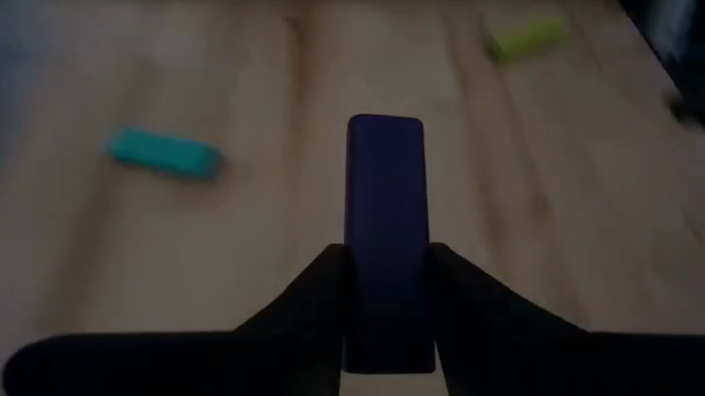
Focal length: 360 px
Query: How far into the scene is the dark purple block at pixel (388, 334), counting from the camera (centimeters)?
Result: ~8.6 cm
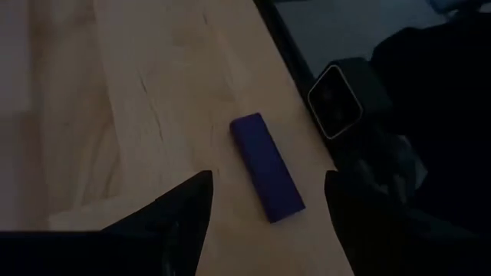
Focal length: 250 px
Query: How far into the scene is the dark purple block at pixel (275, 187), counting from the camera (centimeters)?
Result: ~16.6 cm
